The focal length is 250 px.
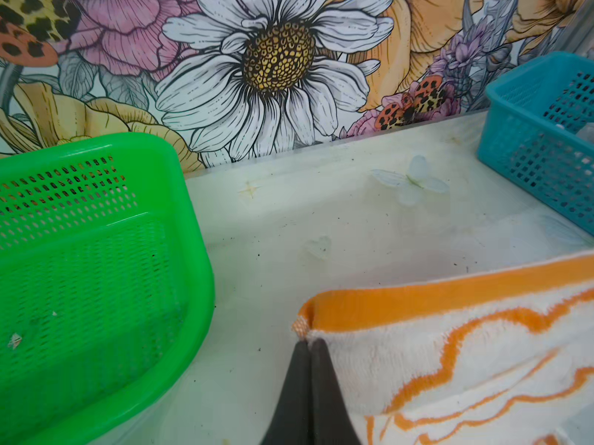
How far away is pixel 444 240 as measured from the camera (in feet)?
1.052

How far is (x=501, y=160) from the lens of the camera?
36.9cm

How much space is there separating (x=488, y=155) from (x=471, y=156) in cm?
2.9

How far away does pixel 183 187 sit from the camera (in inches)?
9.84

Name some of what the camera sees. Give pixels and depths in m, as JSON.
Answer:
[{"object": "blue basket", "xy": [541, 173], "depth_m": 0.328}]

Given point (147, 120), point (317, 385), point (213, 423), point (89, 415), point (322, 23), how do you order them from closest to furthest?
point (317, 385) < point (89, 415) < point (213, 423) < point (322, 23) < point (147, 120)

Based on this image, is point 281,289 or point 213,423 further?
point 281,289

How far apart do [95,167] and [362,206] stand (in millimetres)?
328

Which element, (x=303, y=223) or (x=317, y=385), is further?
(x=303, y=223)

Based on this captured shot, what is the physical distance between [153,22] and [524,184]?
1.735 ft

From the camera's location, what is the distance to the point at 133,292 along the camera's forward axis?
0.924ft

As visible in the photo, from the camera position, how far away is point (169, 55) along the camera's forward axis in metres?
0.300

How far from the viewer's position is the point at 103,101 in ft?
1.037

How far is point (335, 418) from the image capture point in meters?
0.062

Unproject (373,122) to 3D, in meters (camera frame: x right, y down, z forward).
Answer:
(0.147, -0.179, 0.464)

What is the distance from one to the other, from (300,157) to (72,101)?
0.292 meters

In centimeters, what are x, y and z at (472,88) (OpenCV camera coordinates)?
(35.1, -25.1, 47.2)

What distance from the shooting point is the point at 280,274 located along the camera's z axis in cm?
29.9
